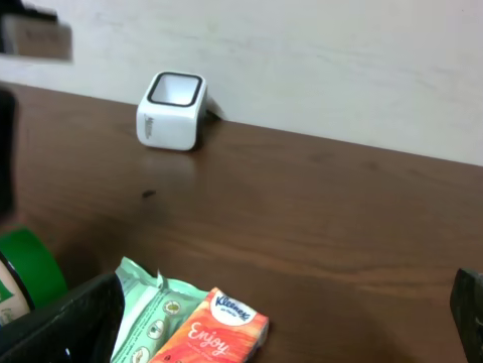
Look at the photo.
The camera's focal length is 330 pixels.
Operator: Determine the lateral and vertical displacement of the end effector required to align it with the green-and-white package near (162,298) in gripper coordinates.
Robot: left 88 millimetres; down 107 millimetres
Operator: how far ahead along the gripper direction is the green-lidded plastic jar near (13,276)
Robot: 85 millimetres
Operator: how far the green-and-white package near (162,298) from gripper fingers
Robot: 177 millimetres
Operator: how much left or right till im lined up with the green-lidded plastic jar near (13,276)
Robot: left 168 millimetres
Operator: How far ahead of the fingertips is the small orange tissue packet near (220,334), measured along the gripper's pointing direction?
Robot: 85 millimetres
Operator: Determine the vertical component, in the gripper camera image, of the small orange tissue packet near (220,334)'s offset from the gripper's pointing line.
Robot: down 115 millimetres
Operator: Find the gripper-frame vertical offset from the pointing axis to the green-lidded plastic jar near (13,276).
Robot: down 67 millimetres
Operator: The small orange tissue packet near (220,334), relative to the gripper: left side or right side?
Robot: left
